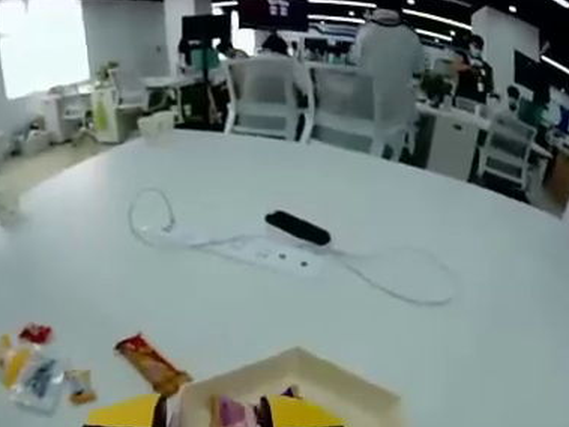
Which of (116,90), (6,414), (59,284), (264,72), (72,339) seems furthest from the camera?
(116,90)

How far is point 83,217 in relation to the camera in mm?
519

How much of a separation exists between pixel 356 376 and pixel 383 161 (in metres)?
0.754

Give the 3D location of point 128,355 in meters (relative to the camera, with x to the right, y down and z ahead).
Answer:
(-0.154, 0.144, 0.270)

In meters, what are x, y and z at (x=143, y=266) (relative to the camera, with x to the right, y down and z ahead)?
(-0.197, 0.074, 0.410)

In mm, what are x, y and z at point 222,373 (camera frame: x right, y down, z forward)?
(-49, 137, 245)

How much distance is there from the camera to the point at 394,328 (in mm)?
353

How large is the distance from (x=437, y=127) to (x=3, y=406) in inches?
111.83

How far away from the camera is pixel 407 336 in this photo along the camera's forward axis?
1.122 ft

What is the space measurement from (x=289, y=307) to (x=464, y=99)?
357.9 centimetres

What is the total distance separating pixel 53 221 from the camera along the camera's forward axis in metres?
0.498

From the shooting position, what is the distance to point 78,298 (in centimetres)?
33.8

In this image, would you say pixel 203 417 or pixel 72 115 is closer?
pixel 203 417

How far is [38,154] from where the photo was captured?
3.476 meters

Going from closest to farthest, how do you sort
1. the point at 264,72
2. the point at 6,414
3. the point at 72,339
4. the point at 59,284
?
the point at 6,414 < the point at 72,339 < the point at 59,284 < the point at 264,72

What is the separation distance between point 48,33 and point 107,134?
2397mm

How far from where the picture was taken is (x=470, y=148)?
2.261 meters

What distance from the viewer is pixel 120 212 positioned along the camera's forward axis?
54.2cm

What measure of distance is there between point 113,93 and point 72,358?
384.2cm

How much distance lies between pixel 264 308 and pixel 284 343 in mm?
56

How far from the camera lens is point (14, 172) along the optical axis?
288.0cm

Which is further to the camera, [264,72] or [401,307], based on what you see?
[264,72]

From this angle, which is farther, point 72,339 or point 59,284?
point 59,284
